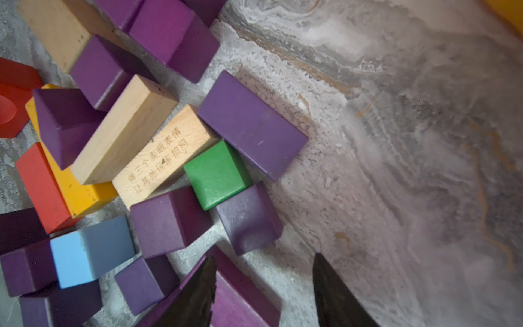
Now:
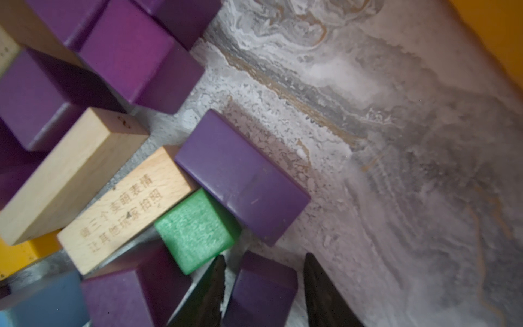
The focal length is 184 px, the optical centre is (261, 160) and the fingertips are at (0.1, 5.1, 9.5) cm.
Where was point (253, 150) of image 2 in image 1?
[260, 100]
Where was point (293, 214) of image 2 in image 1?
[294, 152]
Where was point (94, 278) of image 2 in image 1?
[138, 203]
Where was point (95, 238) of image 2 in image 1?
[139, 182]
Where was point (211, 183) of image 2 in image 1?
[225, 130]
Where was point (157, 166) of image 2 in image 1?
[184, 120]
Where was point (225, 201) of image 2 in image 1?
[236, 144]
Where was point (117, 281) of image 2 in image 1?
[155, 203]
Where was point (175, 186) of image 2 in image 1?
[197, 135]
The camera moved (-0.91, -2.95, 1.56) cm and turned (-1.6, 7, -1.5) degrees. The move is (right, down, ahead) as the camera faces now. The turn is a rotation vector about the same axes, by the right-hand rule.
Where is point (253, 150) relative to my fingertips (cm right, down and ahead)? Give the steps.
Match in image 1: (260, 100)
Lens distortion: small, but non-square pixels can throw off triangulation
Depth ≈ 8.2 cm
Right of the camera = (x − centre x) × depth ÷ focal length = (253 − 261) × 8.2 ÷ 184 = -0.4 cm
Down from the camera = (y − centre y) × depth ÷ focal length = (150 − 160) × 8.2 ÷ 184 = -0.4 cm
From the fingertips = (right, down, depth) − fingertips = (-0.4, -0.4, 8.2) − (0.1, 5.1, 9.5) = (-0.5, -5.5, -1.3) cm
Between the fingers? no
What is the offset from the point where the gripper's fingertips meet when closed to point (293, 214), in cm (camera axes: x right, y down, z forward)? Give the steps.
Match in image 1: (294, 152)
Lens distortion: small
Corrected for the turn = (294, 152) rotated by (1.6, -7, 1.5) degrees = (271, 148)
Shift in y = 148 − 214 = -66 px
Pixels from centre = 148 − 160 = -12 px
Depth = (focal length × move down − pixels from centre × move ahead) ÷ shift = (184 × (-2.95) − (-12) × 1.56) ÷ (-66) = (-542.8 − (-18.72)) ÷ (-66) = -524.08 ÷ (-66) = 7.9 cm
Right of the camera = (x − centre x) × depth ÷ focal length = (293 − 261) × 7.9 ÷ 184 = 1.4 cm
Down from the camera = (y − centre y) × depth ÷ focal length = (214 − 160) × 7.9 ÷ 184 = 2.3 cm
From the fingertips = (right, down, depth) − fingertips = (1.4, 2.3, 7.9) − (0.1, 5.1, 9.5) = (1.3, -2.8, -1.6) cm
Between the fingers? no
